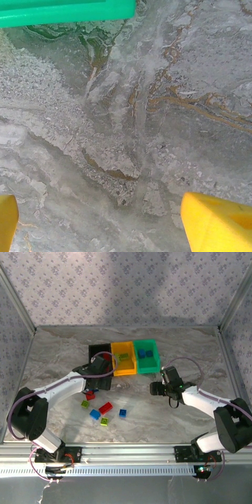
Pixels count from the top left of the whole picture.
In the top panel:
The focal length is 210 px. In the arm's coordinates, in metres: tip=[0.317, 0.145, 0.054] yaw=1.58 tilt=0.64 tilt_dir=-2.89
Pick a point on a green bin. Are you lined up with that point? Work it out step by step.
Green bin: pixel (34, 10)
Spot straight below the gripper: (109, 192)
Offset right in the picture: about -0.037 m
Offset up in the picture: about 0.106 m
Picture right, in the arm's axes = (cos(yaw), sin(yaw)) = (cos(1.58), sin(1.58)) = (-0.009, 1.000)
Picture up, in the arm's axes = (-sin(yaw), cos(yaw)) = (-1.000, -0.009)
Move = offset right * picture right + offset up * picture up = -0.037 * (-0.009, 1.000) + 0.106 * (-1.000, -0.009) = (-0.106, -0.038) m
Goal = tip + move = (0.317, 0.145) + (-0.106, -0.038) = (0.211, 0.107) m
Length of the move = sqrt((-0.106)^2 + (-0.038)^2) = 0.113 m
Lined up (within 0.02 m)? 0.113 >= 0.02, so no
